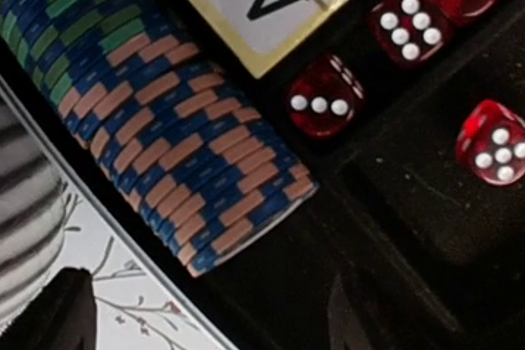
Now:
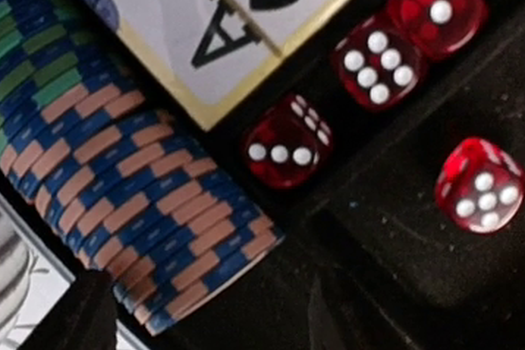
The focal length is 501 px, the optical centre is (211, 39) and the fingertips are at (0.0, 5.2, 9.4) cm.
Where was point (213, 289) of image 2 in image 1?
[259, 227]
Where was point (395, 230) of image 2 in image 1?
[416, 186]
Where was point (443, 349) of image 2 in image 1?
[458, 307]
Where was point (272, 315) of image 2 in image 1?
[299, 269]
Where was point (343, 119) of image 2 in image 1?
[375, 78]
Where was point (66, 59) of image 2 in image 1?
[131, 9]
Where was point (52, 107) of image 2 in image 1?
[117, 52]
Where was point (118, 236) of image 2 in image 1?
[172, 174]
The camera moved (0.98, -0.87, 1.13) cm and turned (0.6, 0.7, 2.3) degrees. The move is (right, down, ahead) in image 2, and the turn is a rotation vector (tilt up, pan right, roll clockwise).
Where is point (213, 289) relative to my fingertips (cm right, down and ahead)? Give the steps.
In image 1: (259, 227)
Lens distortion: too large to triangulate
Depth by eye ≈ 9.2 cm
Right of the camera ≈ 0.0 cm
Down from the camera ≈ 5.0 cm
Offset = (right, down, depth) - fingertips = (0.0, 5.0, 9.2) - (0.0, 5.2, 9.4) = (0.0, -0.2, -0.2) cm
Between the fingers? yes
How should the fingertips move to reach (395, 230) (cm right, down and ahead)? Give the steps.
In image 1: (416, 186)
Lens distortion: too large to triangulate
Depth by eye ≈ 11.2 cm
Right of the camera ≈ 4.5 cm
Down from the camera ≈ 4.7 cm
Offset = (right, down, depth) - fingertips = (4.5, 4.7, 11.2) - (0.0, 5.2, 9.4) = (4.5, -0.5, 1.8) cm
Between the fingers? no
